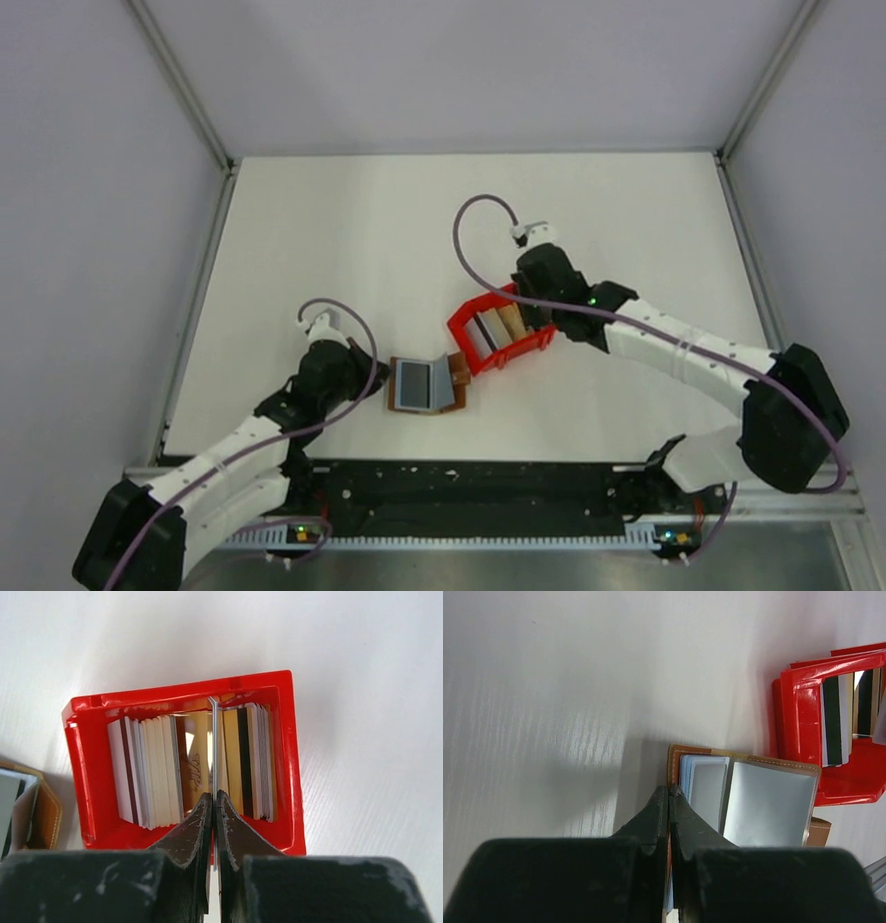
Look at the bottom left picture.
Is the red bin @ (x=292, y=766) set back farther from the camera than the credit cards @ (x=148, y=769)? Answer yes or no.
no
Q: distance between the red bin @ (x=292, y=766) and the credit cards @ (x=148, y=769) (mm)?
The distance is about 110 mm.
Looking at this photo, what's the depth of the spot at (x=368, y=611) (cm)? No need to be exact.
Roughly 23 cm from the viewpoint.
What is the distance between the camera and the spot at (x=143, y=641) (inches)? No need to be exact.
Its depth is about 10 in.
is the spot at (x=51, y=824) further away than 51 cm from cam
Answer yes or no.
no
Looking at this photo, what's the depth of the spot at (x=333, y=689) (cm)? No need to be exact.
The depth is 24 cm.
